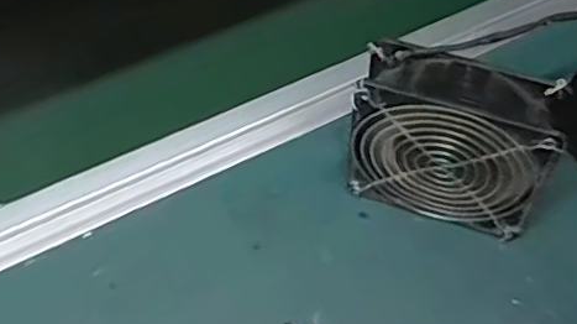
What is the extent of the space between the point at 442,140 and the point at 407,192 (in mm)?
64

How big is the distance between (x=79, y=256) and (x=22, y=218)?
79mm

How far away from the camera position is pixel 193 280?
18.77 inches

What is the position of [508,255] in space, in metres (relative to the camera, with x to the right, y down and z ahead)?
(0.148, 0.062, 0.471)

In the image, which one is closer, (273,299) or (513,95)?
(513,95)

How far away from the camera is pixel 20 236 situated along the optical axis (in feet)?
1.68

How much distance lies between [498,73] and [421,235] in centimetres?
13.3

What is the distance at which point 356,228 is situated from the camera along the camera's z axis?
48.1 centimetres

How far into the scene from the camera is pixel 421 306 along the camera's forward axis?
0.46 metres

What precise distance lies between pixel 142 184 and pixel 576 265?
306 millimetres

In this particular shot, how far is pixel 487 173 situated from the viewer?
1.377ft

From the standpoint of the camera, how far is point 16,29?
2.144 ft

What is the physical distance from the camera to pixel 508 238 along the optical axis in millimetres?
468

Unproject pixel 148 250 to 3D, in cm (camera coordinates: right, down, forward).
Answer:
(-9.1, 5.8, 48.7)

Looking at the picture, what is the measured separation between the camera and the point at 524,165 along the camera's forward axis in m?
0.40

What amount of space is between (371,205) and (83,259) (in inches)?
7.61

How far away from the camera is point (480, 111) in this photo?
384 mm

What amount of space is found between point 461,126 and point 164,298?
22.0 cm

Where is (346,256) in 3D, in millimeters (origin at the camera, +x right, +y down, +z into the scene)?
(39, 62, 474)
